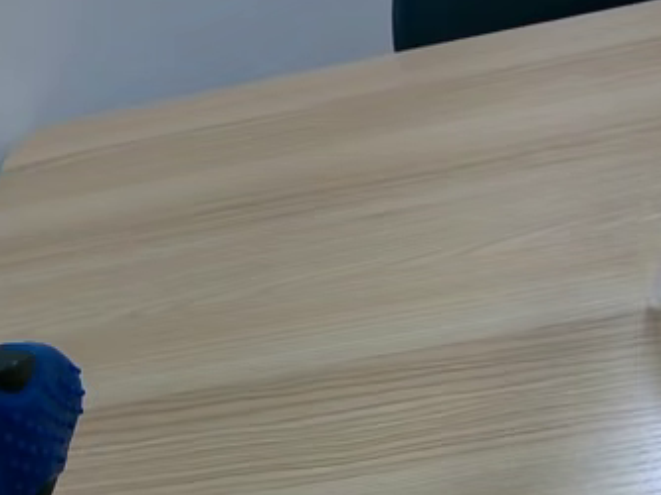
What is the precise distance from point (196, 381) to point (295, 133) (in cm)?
27.8

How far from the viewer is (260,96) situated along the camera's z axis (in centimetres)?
72.4

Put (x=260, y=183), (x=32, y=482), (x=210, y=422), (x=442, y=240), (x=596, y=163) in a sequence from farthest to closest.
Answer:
(x=260, y=183)
(x=596, y=163)
(x=442, y=240)
(x=210, y=422)
(x=32, y=482)

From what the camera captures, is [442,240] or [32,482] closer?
[32,482]

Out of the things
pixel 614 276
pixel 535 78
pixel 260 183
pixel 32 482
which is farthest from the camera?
pixel 535 78

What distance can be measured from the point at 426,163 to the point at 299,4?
0.554 meters

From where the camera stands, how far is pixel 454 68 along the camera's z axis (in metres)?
0.701

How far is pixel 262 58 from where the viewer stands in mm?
1020

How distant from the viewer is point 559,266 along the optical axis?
0.472m

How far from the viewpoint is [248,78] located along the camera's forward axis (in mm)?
1001

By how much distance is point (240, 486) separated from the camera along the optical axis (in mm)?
378

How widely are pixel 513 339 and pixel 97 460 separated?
23.6 centimetres

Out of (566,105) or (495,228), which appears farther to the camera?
(566,105)

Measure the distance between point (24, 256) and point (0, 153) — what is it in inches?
7.18

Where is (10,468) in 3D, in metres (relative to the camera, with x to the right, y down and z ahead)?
(-0.040, 0.027, 0.093)

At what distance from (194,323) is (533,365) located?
0.678 feet

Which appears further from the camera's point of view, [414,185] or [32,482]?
[414,185]

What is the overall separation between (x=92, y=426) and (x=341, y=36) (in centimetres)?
85.2

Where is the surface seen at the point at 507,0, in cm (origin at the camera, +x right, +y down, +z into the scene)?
(16.7, -23.0, 76.5)

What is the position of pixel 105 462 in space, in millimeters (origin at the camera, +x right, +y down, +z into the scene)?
(-120, 115, 404)

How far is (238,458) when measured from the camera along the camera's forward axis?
39.3cm

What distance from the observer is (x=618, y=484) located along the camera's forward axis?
1.129 feet

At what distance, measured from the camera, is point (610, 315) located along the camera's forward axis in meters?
0.430
